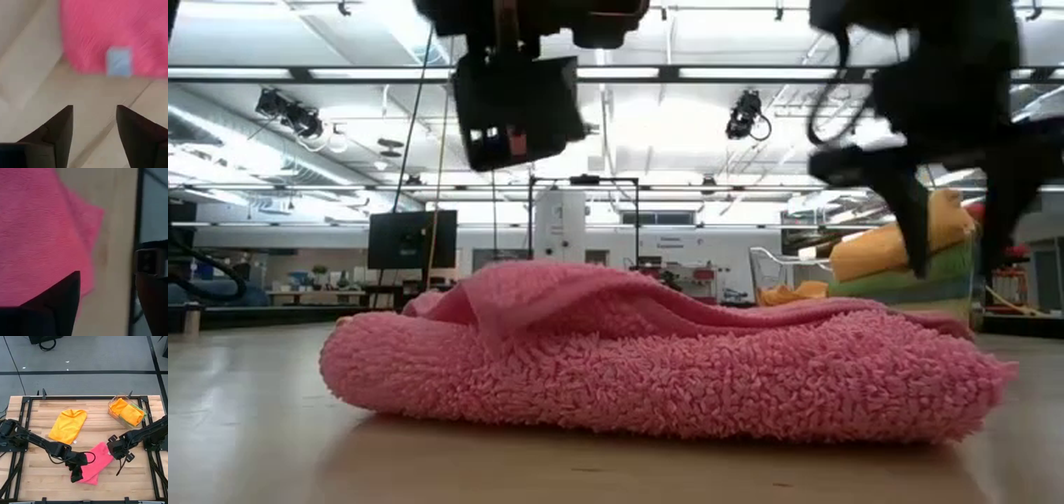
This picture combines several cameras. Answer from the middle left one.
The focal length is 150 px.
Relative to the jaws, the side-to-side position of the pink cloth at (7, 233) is 101 millimeters left.
